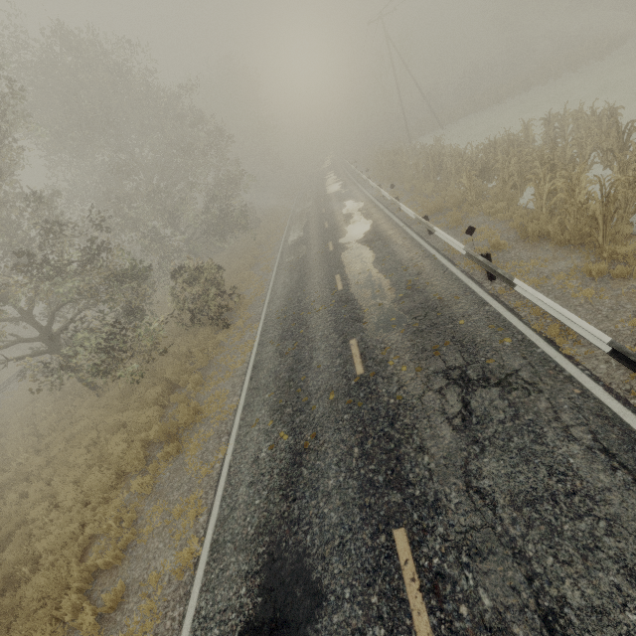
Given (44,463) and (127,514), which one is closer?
(127,514)

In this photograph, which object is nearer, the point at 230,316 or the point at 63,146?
the point at 230,316

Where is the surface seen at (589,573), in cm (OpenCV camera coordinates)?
(296, 279, 346)

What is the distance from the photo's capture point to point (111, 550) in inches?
264

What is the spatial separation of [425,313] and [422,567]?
5.82m

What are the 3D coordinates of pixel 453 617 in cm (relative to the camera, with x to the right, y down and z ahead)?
(155, 342, 363)

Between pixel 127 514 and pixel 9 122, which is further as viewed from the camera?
pixel 9 122

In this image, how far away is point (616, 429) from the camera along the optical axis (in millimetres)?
4512

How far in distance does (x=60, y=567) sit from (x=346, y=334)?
330 inches

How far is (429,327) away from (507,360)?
2.09 meters

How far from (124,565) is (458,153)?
67.8 feet

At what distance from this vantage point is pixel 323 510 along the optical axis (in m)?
5.36

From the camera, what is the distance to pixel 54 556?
25.3ft

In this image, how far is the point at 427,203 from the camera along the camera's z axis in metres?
14.9

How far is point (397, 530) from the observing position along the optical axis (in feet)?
15.1

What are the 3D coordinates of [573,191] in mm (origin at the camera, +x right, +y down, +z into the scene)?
(6482, -3209, 8055)

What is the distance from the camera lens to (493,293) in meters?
8.34

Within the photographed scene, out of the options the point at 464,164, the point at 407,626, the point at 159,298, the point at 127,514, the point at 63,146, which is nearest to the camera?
the point at 407,626

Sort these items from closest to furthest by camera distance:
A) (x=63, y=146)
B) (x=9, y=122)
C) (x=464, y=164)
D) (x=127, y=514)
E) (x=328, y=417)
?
(x=328, y=417)
(x=127, y=514)
(x=9, y=122)
(x=464, y=164)
(x=63, y=146)

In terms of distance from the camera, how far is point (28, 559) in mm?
7980

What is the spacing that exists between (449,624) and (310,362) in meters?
6.18
